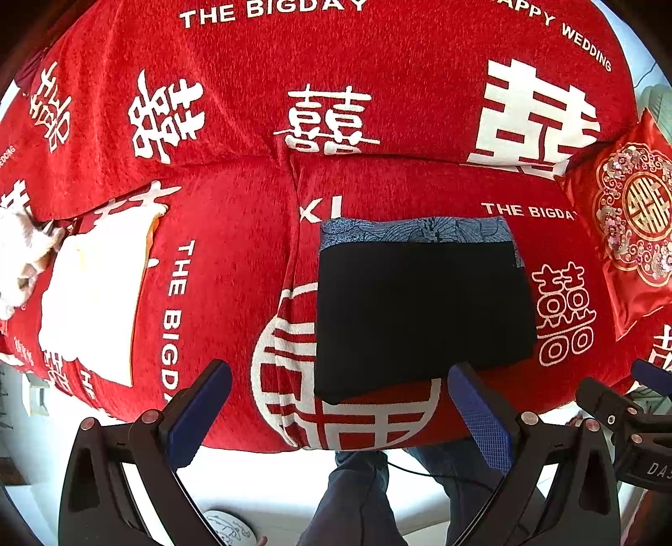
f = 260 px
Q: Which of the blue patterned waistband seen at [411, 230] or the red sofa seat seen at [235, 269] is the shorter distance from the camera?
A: The blue patterned waistband
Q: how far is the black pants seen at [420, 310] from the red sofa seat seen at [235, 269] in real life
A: 27.9 cm
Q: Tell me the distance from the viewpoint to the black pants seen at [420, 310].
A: 27.7 cm
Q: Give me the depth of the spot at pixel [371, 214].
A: 40.8 cm
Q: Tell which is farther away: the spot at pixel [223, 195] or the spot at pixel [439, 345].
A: The spot at pixel [223, 195]
